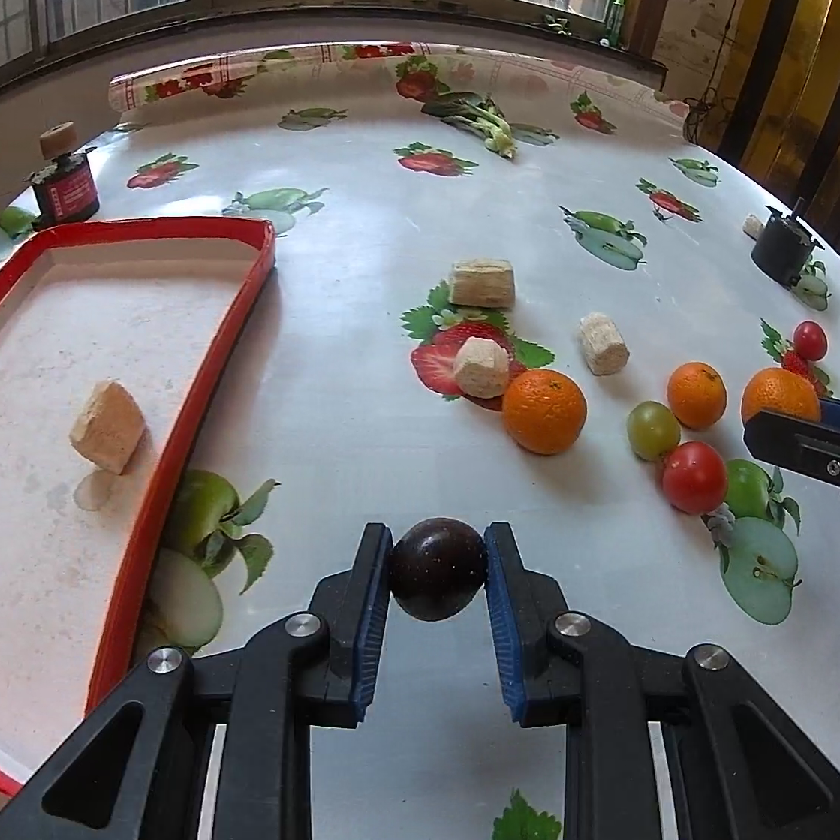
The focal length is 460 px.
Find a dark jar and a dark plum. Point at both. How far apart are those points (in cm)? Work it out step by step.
Dark jar: at (68, 187), depth ≈ 25.6 cm
Dark plum: at (440, 560), depth ≈ 10.8 cm
Gap in the image plane ≈ 37.9 cm
Depth gap = 25.6 - 10.8 = 14.8 cm
Total distance = √(gap in the image plane² + depth gap²) = √(37.9² + 14.8²) = 40.7 cm
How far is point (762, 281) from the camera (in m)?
0.356
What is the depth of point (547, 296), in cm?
27.3
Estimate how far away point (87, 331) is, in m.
0.208
